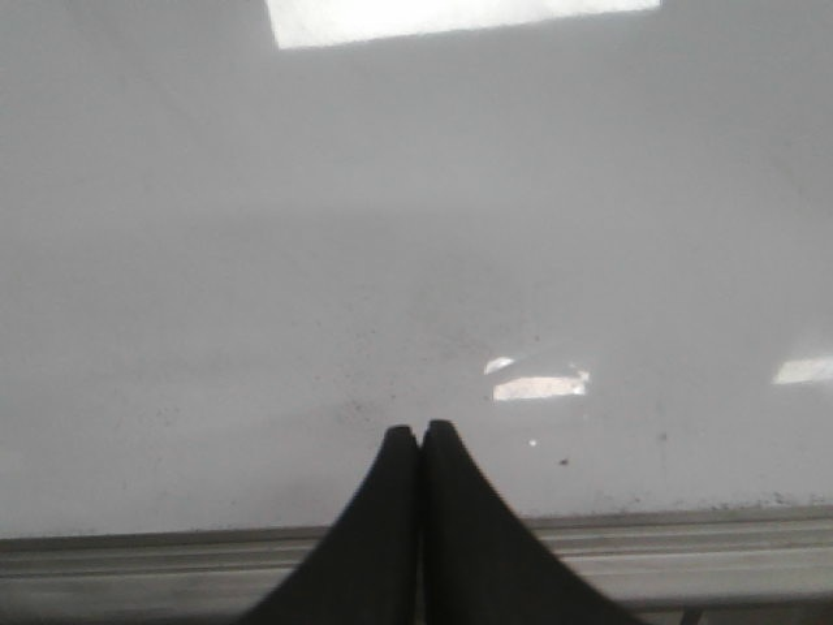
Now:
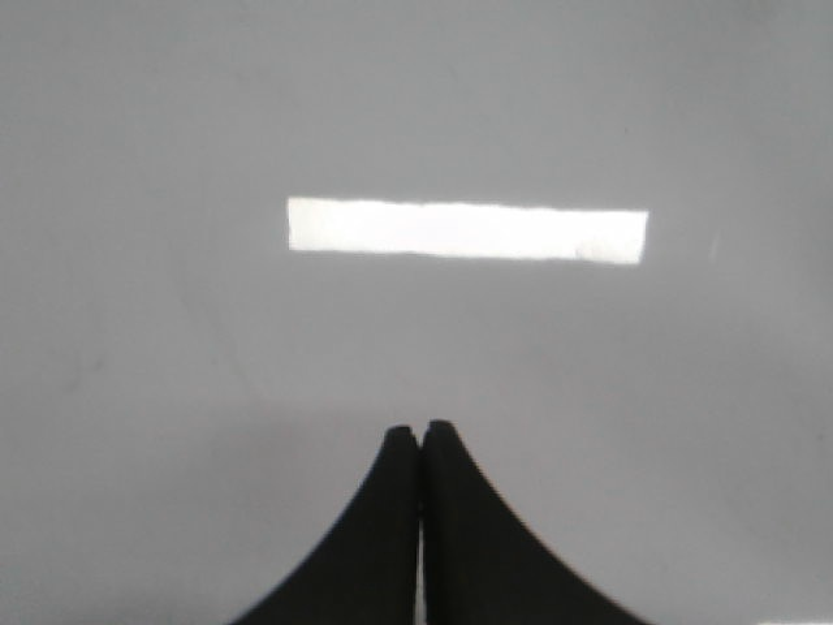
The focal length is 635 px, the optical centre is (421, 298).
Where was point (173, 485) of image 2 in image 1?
[110, 228]
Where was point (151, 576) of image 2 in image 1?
[110, 327]
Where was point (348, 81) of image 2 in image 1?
out of view
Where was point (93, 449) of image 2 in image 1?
[9, 202]
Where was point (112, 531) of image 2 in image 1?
[55, 287]
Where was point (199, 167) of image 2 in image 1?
out of view
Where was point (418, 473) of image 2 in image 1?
on the gripper
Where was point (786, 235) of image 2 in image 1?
out of view
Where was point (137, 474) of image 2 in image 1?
[66, 222]
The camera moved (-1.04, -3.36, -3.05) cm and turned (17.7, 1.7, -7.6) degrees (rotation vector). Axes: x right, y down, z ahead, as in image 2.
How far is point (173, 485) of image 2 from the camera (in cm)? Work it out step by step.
Match in image 1: (110, 228)
Lens distortion: small
Corrected for the turn = (110, 228) rotated by (-17.7, -1.7, 7.6) degrees = (84, 383)
Disparity in y = 383 − 485 = -102 px
Pixels from centre = 383 − 298 = 85 px
Depth = (focal length × move down − pixels from centre × move ahead) ÷ disparity = (635 × (-3.36) − 85 × (-3.05)) ÷ (-102) = (-2133.6 − (-259.25)) ÷ (-102) = -1874.35 ÷ (-102) = 18.4 cm
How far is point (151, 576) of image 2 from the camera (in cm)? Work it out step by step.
Match in image 1: (110, 327)
Lens distortion: small
Corrected for the turn = (110, 327) rotated by (-17.7, -1.7, 7.6) degrees = (54, 487)
Disparity in x = 54 − 151 = -97 px
Pixels from centre = 54 − 421 = -367 px
Depth = (focal length × move right − pixels from centre × move ahead) ÷ disparity = (635 × (-1.04) − (-367) × (-3.05)) ÷ (-97) = (-660.4 − 1119.35) ÷ (-97) = -1779.75 ÷ (-97) = 18.3 cm
